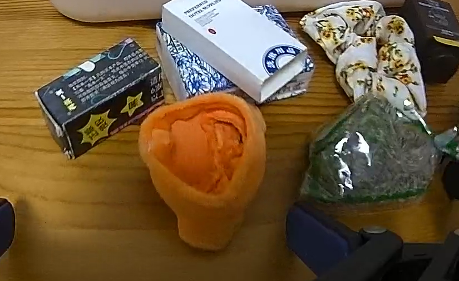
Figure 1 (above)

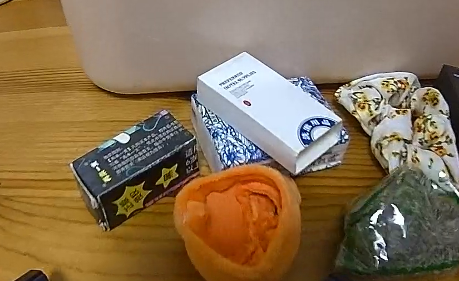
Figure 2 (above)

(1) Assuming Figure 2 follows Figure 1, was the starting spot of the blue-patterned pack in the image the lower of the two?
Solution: No.
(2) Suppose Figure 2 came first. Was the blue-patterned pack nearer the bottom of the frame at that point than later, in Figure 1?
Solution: Yes.
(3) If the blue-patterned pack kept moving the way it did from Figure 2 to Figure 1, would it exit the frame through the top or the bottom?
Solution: The top.
